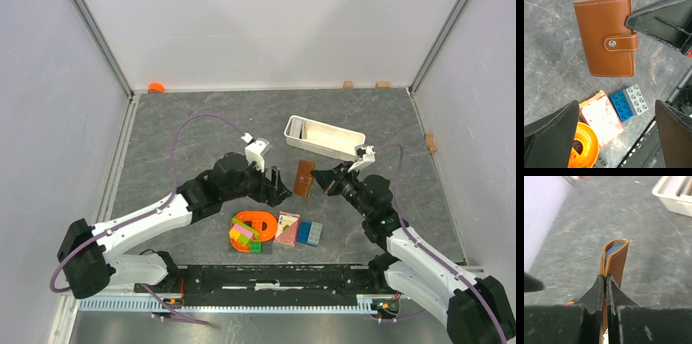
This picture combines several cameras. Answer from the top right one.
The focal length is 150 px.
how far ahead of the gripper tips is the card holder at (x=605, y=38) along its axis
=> 92 millimeters
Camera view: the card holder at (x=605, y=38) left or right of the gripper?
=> Left
